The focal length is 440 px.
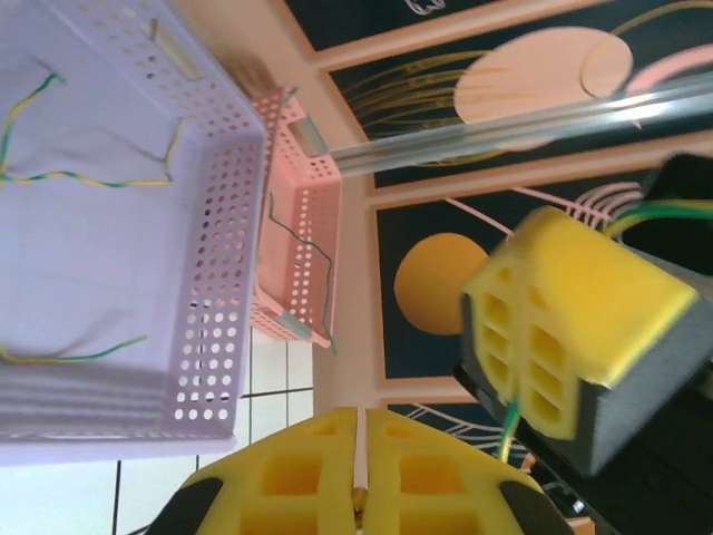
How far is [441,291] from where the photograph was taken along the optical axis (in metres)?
0.764

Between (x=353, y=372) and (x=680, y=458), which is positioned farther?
(x=353, y=372)

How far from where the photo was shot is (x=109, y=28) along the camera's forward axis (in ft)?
1.190

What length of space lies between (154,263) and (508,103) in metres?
0.595

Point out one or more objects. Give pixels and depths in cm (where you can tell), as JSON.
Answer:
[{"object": "purple basket", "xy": [223, 279], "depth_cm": 43.5}, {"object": "dark green cable", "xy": [328, 292]}, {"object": "pink basket", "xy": [301, 178], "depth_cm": 72.0}]

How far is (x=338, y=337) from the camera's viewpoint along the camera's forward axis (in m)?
0.795

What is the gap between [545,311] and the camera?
0.105 metres

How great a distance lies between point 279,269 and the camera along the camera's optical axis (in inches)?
25.61

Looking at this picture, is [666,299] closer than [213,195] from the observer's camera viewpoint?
Yes

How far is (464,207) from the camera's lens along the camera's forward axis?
78.3 centimetres

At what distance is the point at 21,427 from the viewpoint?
28.8 cm

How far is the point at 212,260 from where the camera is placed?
1.469 feet

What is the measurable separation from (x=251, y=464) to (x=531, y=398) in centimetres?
8.8

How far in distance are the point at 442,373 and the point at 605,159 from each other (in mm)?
443

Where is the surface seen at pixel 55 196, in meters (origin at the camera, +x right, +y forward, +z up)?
(-0.224, 0.326, 0.055)

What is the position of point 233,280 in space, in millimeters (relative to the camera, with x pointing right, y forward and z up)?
(-118, 432, -10)

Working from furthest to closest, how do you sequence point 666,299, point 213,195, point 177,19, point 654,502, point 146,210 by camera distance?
1. point 213,195
2. point 146,210
3. point 177,19
4. point 654,502
5. point 666,299

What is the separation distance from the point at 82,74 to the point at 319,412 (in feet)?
1.916
